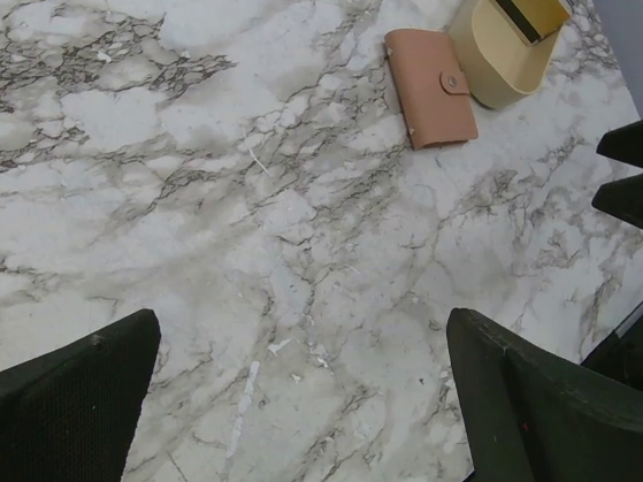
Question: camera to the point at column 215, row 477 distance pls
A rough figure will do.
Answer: 307 mm

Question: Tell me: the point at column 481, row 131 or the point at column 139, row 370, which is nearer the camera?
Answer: the point at column 139, row 370

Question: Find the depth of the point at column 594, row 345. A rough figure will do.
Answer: 525 mm

